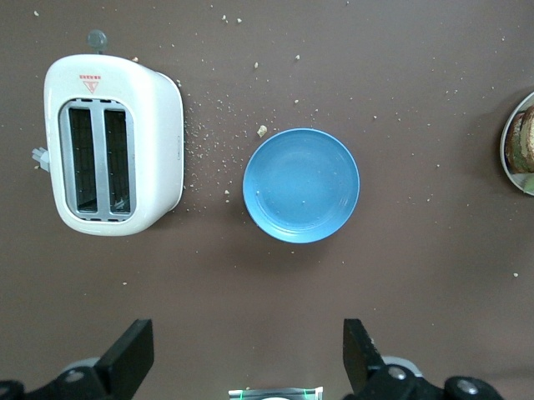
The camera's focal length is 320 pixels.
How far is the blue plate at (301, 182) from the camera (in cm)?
54.1
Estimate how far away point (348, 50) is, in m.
0.517
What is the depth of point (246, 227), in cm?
58.2
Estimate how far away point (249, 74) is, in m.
0.522
